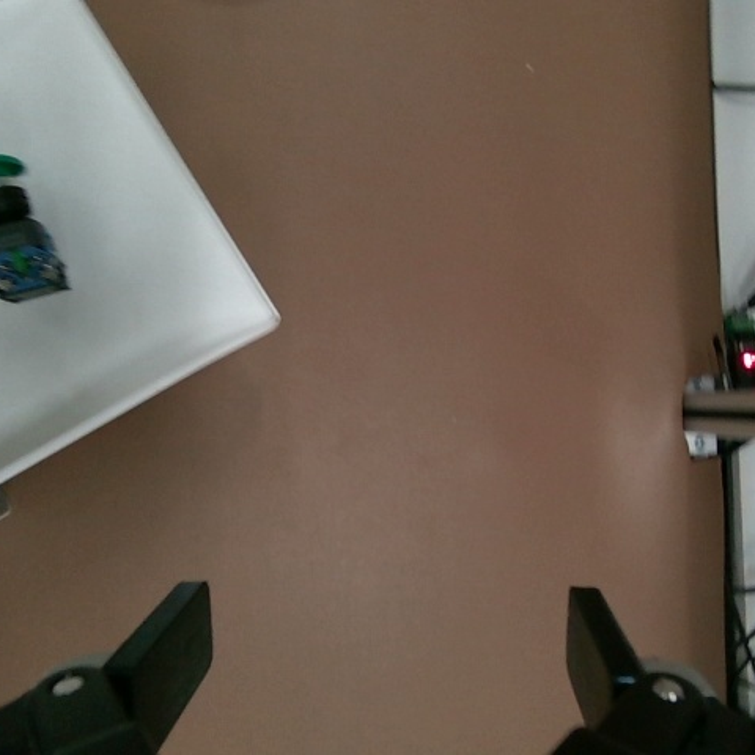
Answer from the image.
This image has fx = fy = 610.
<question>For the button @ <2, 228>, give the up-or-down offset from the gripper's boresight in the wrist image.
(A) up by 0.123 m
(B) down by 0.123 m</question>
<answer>(A)</answer>
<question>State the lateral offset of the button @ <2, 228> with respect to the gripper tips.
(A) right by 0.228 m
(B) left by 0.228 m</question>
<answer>(B)</answer>
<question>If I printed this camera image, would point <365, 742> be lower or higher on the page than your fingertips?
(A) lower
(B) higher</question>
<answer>(A)</answer>
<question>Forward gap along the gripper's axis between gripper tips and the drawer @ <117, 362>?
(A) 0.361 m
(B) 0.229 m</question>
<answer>(B)</answer>
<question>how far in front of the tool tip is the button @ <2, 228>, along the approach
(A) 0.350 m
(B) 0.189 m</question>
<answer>(B)</answer>
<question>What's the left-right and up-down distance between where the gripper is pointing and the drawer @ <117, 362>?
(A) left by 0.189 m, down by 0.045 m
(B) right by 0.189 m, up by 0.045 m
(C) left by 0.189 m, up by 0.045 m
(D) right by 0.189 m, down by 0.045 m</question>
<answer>(C)</answer>
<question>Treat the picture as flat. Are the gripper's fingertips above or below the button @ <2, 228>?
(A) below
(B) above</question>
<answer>(A)</answer>
